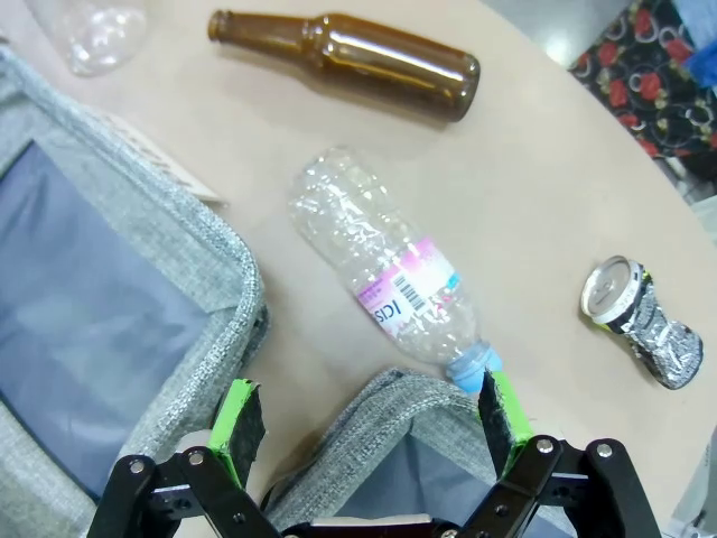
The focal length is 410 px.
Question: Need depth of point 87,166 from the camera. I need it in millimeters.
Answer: About 229mm.

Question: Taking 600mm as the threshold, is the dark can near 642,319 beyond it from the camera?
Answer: No.

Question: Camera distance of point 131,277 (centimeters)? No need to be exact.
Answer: About 24cm.

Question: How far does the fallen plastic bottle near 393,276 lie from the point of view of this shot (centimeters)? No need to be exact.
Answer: About 22cm.

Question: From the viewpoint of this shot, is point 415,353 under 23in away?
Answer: Yes.

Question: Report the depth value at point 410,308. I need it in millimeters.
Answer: About 221mm.

